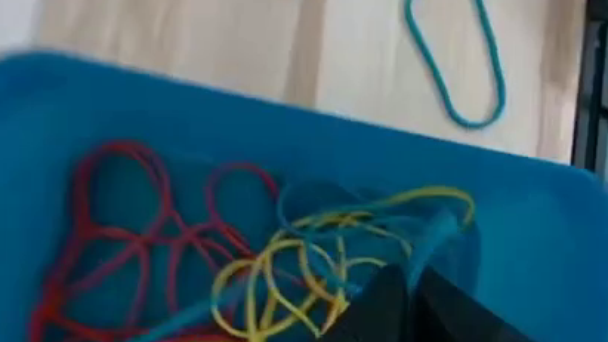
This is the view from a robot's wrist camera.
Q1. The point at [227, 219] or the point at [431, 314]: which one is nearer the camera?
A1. The point at [431, 314].

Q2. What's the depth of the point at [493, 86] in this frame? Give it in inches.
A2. Roughly 8.5 in.

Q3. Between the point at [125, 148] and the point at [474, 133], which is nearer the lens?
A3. The point at [125, 148].

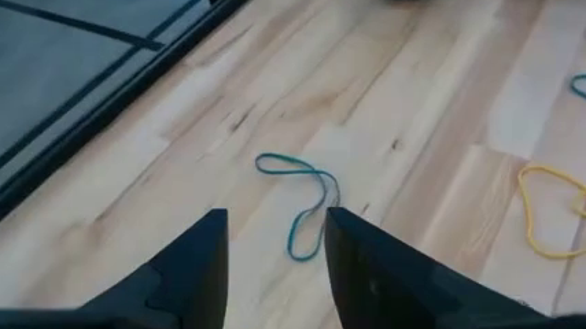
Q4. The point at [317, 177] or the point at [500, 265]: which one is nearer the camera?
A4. The point at [500, 265].

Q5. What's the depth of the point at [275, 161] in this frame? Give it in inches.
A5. Roughly 16.8 in.

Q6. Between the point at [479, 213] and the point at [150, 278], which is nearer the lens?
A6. The point at [150, 278].

